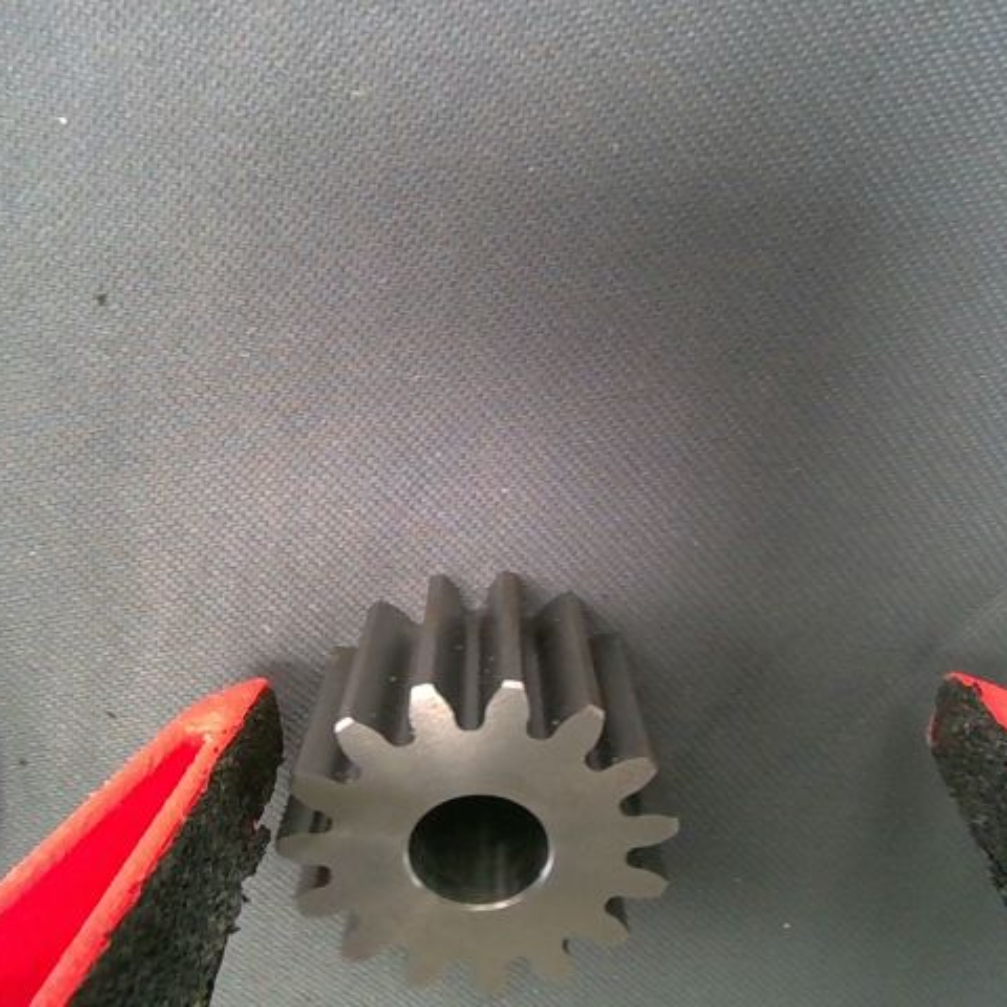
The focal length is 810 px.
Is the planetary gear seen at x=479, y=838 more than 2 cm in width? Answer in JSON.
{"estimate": true}
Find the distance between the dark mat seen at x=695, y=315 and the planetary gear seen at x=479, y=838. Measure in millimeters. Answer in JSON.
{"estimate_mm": 63}
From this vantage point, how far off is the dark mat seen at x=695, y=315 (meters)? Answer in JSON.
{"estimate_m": 0.090}
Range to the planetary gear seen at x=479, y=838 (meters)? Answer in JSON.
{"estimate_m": 0.090}
